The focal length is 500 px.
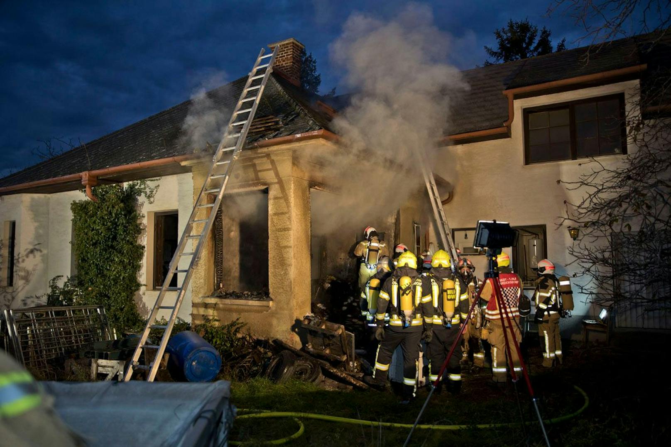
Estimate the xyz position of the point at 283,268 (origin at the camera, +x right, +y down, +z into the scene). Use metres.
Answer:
(-0.81, 0.70, 7.74)

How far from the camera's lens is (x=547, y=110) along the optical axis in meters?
10.7

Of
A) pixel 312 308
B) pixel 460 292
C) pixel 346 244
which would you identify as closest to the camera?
pixel 460 292

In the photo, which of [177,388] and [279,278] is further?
[279,278]

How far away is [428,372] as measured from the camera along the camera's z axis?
690 centimetres

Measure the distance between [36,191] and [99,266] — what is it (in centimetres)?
308

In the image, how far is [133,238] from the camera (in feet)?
31.1

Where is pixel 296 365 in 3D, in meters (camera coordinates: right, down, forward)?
(-0.51, 1.85, 6.45)

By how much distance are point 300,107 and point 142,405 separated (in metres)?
6.63

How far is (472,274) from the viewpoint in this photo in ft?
27.6

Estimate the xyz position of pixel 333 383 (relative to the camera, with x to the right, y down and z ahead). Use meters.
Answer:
(-0.03, 2.10, 6.54)

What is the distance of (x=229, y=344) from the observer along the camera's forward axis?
24.7ft

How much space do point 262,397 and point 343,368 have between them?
4.67 ft

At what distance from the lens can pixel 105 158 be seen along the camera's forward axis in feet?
35.3

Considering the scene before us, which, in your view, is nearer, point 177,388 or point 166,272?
point 177,388

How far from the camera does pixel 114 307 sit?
30.1 ft

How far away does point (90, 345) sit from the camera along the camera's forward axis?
24.8 ft

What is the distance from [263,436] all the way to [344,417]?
3.28 feet

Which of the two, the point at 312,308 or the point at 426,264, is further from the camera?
the point at 312,308

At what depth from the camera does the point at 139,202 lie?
978 cm

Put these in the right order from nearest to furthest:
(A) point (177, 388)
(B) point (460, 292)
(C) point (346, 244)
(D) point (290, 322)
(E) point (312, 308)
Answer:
(A) point (177, 388), (B) point (460, 292), (D) point (290, 322), (E) point (312, 308), (C) point (346, 244)

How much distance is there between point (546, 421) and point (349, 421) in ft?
6.06

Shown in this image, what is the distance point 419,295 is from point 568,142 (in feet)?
20.9
